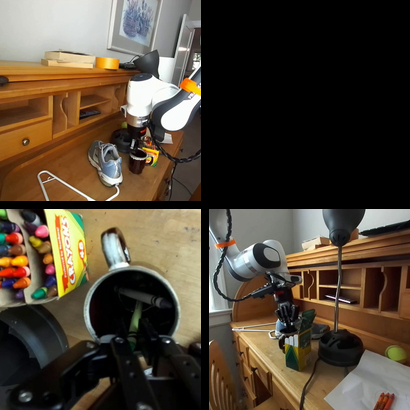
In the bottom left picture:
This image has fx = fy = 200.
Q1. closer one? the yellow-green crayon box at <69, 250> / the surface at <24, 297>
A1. surface at <24, 297>

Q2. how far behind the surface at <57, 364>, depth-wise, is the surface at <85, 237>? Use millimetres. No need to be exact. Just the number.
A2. 133

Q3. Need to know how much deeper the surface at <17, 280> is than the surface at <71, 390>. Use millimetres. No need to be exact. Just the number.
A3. 59

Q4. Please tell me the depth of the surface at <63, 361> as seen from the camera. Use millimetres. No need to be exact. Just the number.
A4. 104

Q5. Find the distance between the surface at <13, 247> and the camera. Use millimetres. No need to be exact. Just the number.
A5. 149

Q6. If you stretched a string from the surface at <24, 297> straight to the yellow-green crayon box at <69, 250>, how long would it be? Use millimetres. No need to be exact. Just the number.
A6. 64

